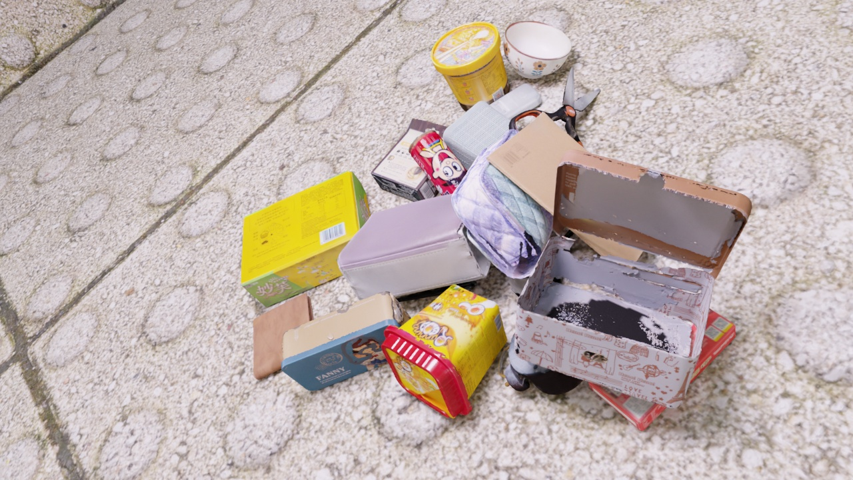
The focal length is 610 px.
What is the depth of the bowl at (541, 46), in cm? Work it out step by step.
Endpoints: (503, 46), (571, 46)
Real size ≈ 11.5 cm
Size in pixels = 571 − 503 = 68 px
Depth = focal length × real size ÷ size in pixels = 610 × 11.5 ÷ 68 = 103.2 cm
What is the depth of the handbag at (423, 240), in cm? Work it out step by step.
Endpoints: (338, 264), (466, 236)
Real size ≈ 18.3 cm
Size in pixels = √((466 − 338)² + (264 − 236)²) = 131 px
Depth = focal length × real size ÷ size in pixels = 610 × 18.3 ÷ 131 = 85.2 cm
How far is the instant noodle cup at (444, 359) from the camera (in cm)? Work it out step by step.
Endpoints: (470, 291), (414, 396)
Real size ≈ 14.5 cm
Size in pixels = √((470 − 414)² + (396 − 291)²) = 119 px
Depth = focal length × real size ÷ size in pixels = 610 × 14.5 ÷ 119 = 74.3 cm
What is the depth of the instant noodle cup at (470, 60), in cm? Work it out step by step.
Endpoints: (464, 24), (489, 103)
Real size ≈ 14.1 cm
Size in pixels = √((489 − 464)² + (103 − 24)²) = 83 px
Depth = focal length × real size ÷ size in pixels = 610 × 14.1 ÷ 83 = 103.6 cm
